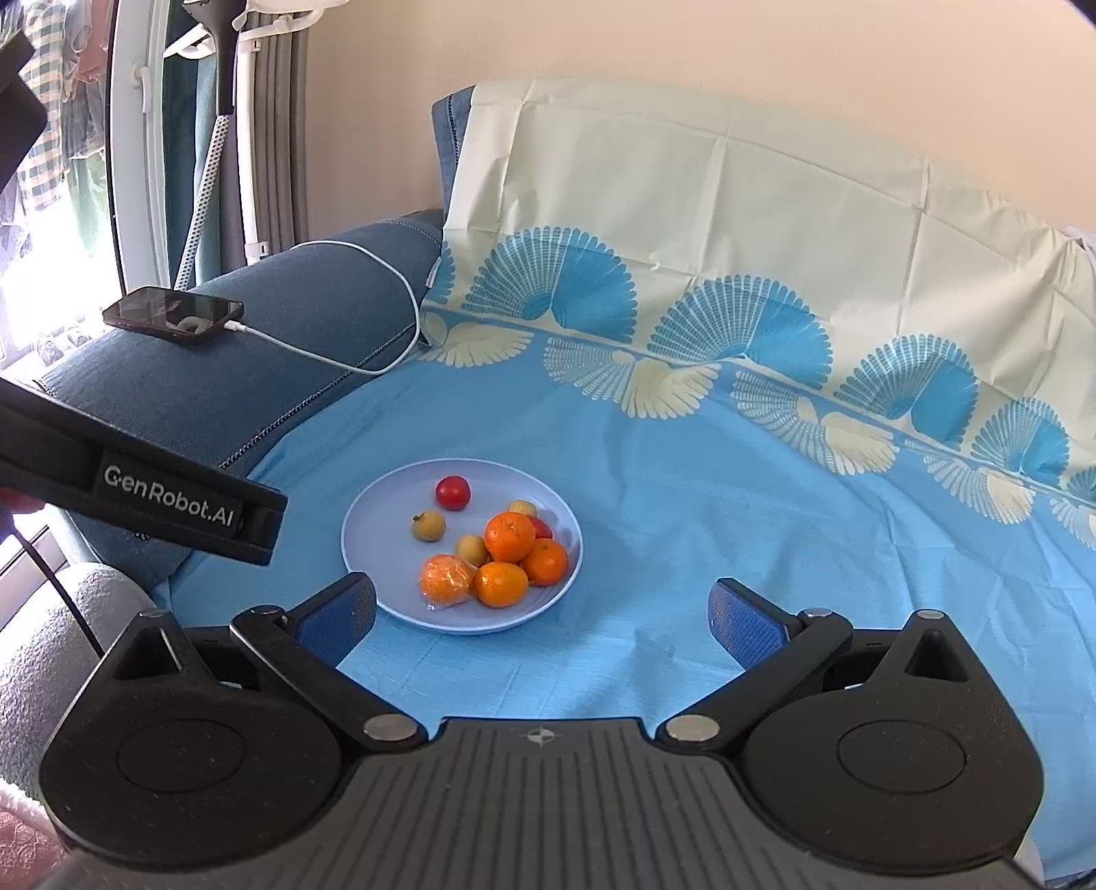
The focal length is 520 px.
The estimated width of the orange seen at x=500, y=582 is 4.0 cm.
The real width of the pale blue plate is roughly 19.3 cm.
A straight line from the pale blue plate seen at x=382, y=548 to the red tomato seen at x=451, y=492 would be 8.1 cm long.
